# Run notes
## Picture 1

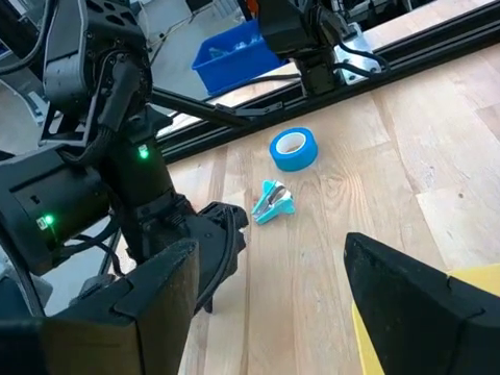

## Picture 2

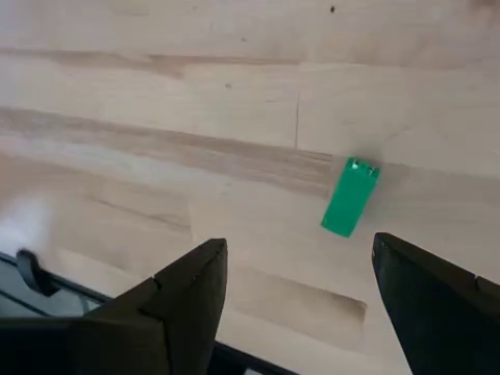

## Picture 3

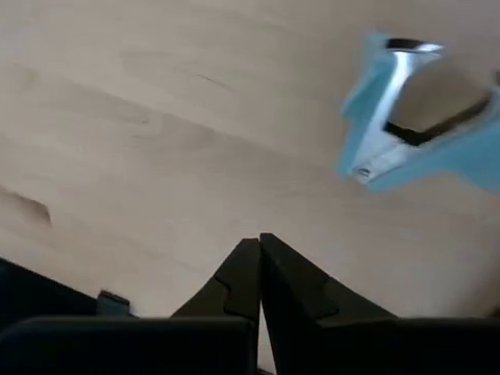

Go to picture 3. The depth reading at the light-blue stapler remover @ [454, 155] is 0.105 m.
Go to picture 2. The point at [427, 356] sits 0.074 m from the camera.
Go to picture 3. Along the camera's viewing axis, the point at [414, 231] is 0.151 m out.
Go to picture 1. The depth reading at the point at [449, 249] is 0.301 m.
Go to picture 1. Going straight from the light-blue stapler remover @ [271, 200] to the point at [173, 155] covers 0.258 m.
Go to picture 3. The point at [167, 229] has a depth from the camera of 0.193 m.
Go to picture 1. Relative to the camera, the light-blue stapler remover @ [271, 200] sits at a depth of 0.415 m.
